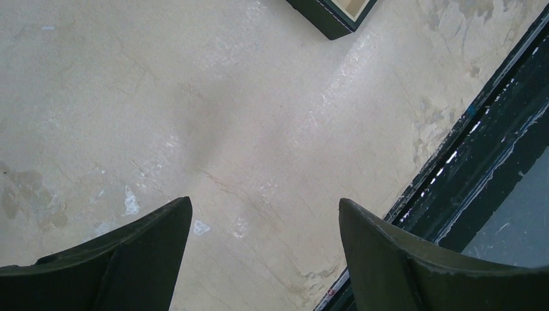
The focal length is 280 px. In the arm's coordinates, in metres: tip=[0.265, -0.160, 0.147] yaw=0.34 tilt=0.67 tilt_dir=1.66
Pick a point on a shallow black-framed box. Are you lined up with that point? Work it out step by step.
Shallow black-framed box: at (336, 16)
Where the gripper would land, going straight down: (243, 154)
Offset right in the picture ≈ 0.073 m
Offset up in the picture ≈ 0.122 m
Picture right, in the arm's axes = (cos(yaw), sin(yaw)) = (cos(0.34), sin(0.34)) = (0.943, 0.333)
Picture up, in the arm's axes = (-sin(yaw), cos(yaw)) = (-0.333, 0.943)
Move = offset right * picture right + offset up * picture up = 0.073 * (0.943, 0.333) + 0.122 * (-0.333, 0.943) = (0.028, 0.139) m
Target = tip + move = (0.265, -0.160) + (0.028, 0.139) = (0.293, -0.021) m
Distance to move = sqrt(0.028^2 + 0.139^2) = 0.142 m
Lined up (within 0.02 m)? 0.142 >= 0.02, so no
